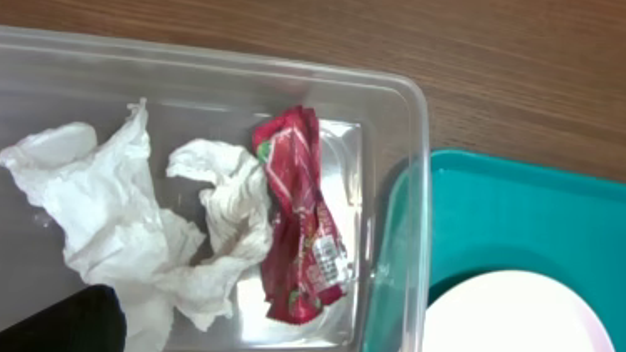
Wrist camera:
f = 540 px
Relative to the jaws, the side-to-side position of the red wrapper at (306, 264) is 0.05m to the left.
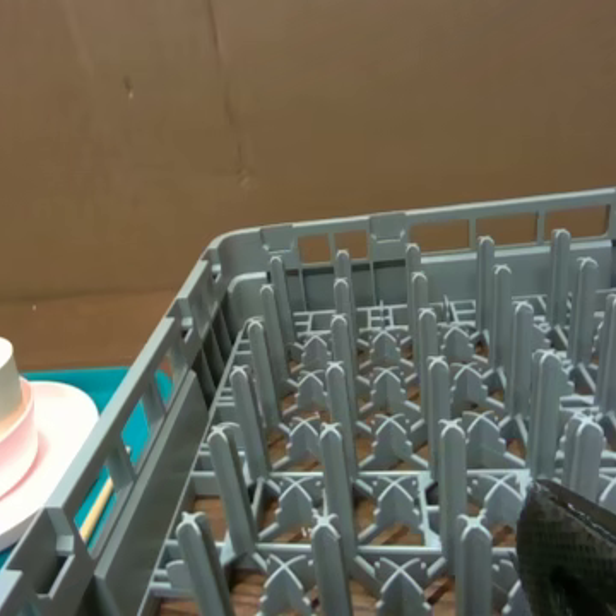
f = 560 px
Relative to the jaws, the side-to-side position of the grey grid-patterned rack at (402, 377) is 0.11m to the right.
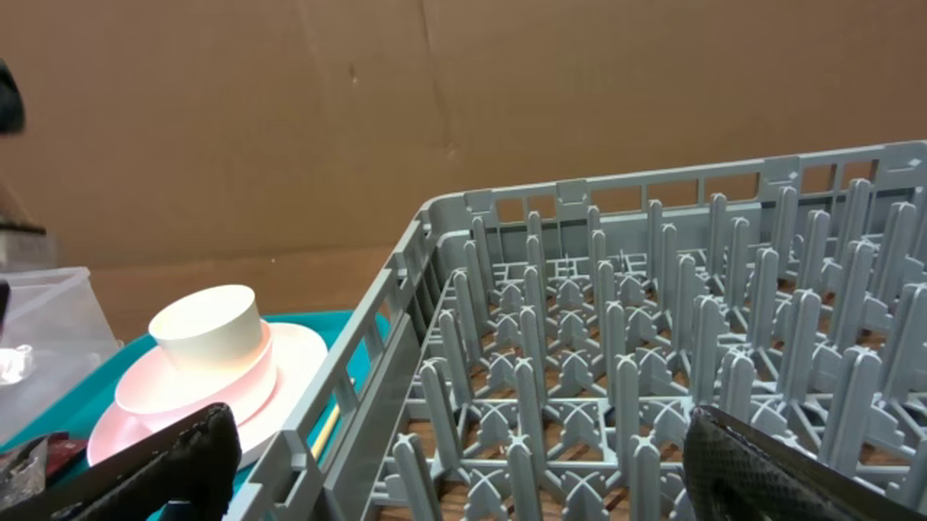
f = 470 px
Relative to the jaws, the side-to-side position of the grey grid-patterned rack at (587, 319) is 0.11m to the right.
